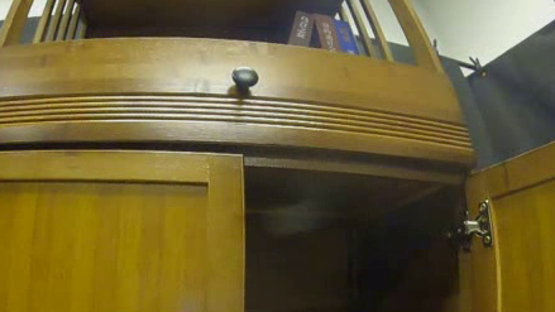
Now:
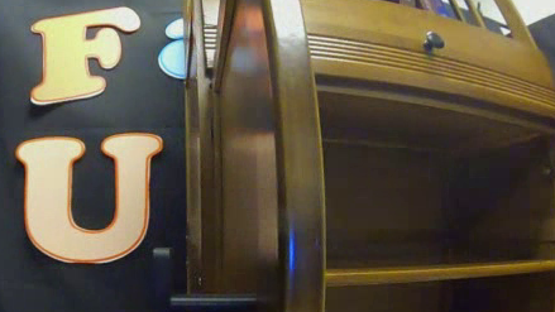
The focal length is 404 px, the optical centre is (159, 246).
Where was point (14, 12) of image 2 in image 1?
out of view
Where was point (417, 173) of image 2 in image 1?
[315, 238]
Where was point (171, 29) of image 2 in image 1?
hidden
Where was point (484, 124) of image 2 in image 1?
[343, 175]
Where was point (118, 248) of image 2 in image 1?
out of view
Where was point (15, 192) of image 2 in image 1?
out of view
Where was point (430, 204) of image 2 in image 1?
[332, 272]
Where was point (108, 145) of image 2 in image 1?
out of view
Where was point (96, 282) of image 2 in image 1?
out of view
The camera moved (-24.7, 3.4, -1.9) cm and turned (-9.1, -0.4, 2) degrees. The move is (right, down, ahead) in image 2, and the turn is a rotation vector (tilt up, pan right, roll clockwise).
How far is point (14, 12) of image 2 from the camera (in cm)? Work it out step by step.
Same point in image 1: out of view, so can't triangulate
Depth by eye ≈ 89.2 cm
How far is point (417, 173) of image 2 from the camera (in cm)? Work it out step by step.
Same point in image 1: (315, 238)
Lens distortion: too large to triangulate
Depth by eye ≈ 70.5 cm
